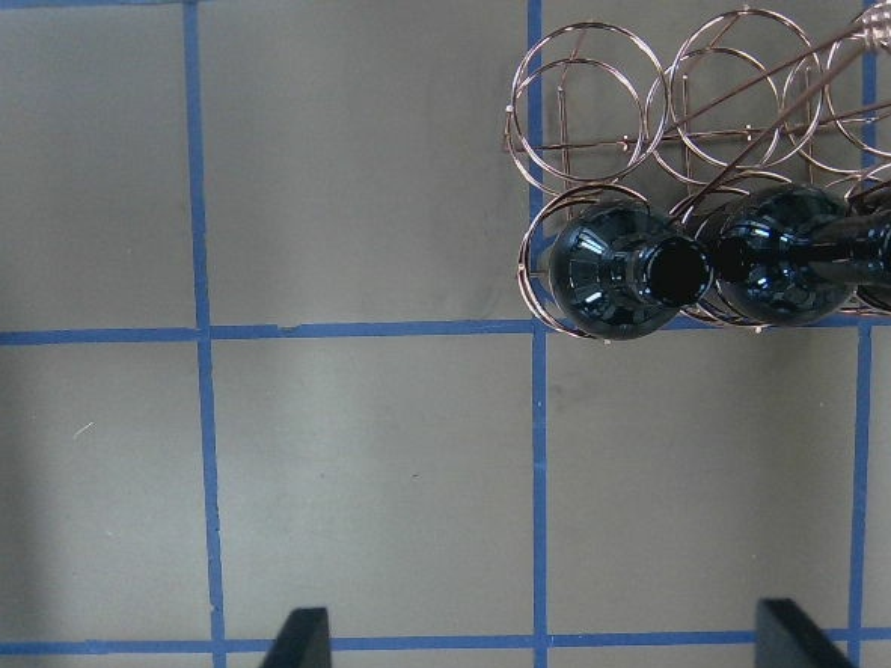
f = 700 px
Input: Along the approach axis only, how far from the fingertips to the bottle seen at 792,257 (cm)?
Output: Roughly 16.7 centimeters ahead of the tips.
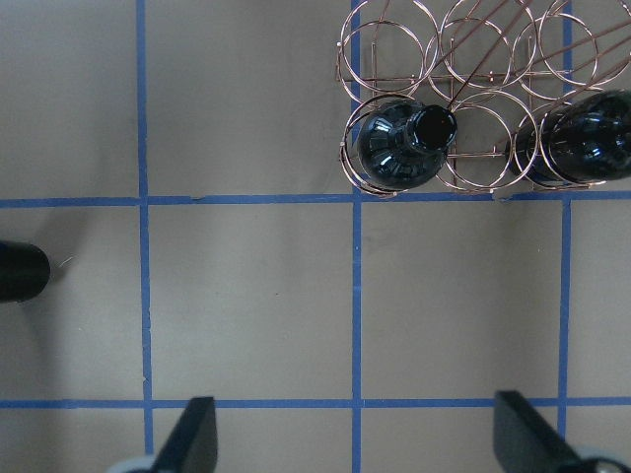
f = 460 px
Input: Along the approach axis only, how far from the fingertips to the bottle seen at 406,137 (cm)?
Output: Roughly 13.0 centimeters ahead of the tips.
